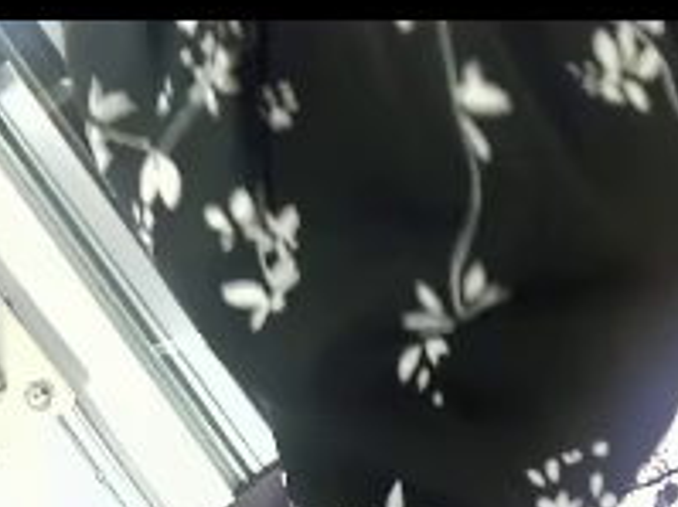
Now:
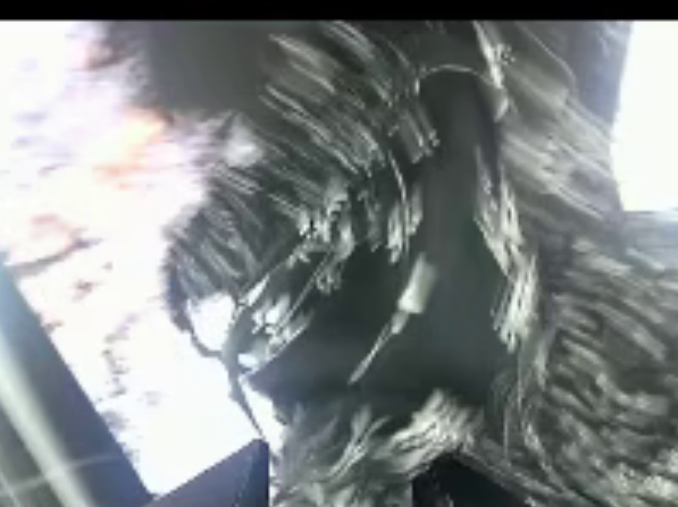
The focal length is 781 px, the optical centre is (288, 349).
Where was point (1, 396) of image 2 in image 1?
out of view
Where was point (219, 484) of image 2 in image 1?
on the gripper
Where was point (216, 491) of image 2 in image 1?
on the gripper
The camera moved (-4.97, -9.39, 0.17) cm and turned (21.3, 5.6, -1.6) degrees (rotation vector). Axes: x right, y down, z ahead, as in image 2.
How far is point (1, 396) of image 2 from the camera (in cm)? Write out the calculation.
Match in image 1: out of view, so can't triangulate
Depth by eye ~ 53.3 cm
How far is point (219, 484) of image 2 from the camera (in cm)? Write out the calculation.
Match in image 1: it moves with the camera, so can't triangulate
Depth by eye ~ 13.9 cm
